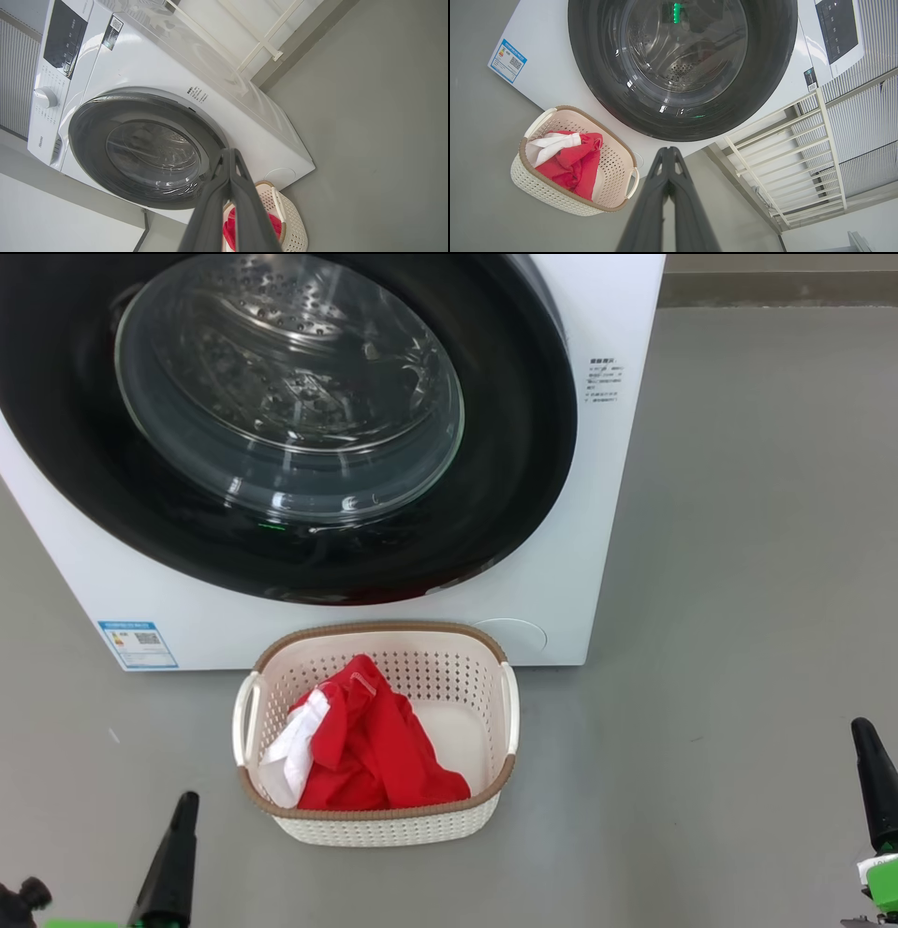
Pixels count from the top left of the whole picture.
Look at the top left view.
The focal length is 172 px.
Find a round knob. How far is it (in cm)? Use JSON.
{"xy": [45, 97], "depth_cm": 39.6}
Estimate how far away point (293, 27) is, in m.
1.121
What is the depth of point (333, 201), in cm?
47.9
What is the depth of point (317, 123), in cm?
68.7
